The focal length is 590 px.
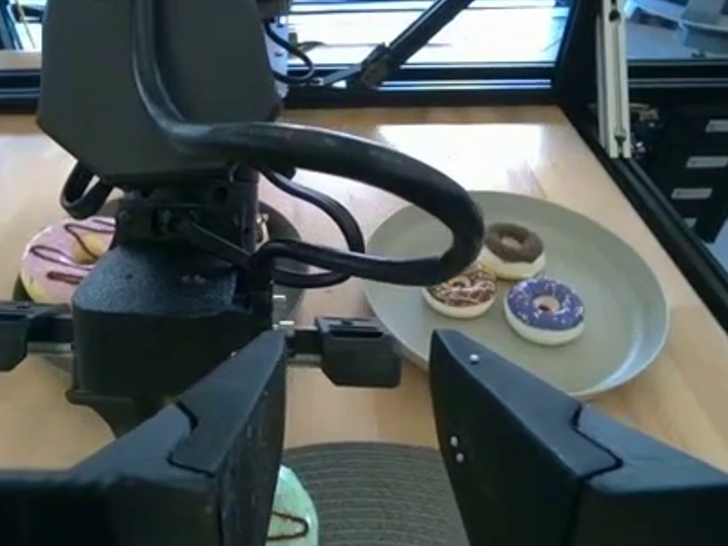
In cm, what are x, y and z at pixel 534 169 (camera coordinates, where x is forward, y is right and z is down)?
(56.2, 15.7, -9.7)

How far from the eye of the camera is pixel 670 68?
69.8cm

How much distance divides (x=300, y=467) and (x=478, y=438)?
246mm

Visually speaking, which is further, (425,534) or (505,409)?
(425,534)

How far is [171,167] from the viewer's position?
17.2 centimetres

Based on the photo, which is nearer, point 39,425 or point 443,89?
point 39,425

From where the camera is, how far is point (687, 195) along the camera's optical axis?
2.465 ft

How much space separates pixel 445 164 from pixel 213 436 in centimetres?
51.7

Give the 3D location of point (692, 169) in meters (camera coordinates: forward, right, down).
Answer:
(0.728, 0.386, -0.123)

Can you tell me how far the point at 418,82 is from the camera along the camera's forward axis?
65.0 cm

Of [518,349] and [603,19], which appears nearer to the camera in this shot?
[518,349]

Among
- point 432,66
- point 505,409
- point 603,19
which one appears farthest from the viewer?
point 432,66

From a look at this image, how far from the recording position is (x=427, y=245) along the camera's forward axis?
1.489ft

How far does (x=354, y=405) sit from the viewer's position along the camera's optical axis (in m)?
0.346

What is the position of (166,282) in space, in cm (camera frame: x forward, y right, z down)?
(17.9, -6.2, 0.3)

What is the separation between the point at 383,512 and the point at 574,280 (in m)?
0.231

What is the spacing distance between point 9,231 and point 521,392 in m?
0.480

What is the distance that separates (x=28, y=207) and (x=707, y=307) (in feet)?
1.747

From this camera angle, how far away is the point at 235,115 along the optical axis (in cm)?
16.9

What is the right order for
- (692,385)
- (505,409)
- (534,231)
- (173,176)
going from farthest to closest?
(534,231)
(692,385)
(173,176)
(505,409)

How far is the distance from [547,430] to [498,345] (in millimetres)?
323

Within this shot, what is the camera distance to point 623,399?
14.39 inches

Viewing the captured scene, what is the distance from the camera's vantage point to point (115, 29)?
0.166 metres
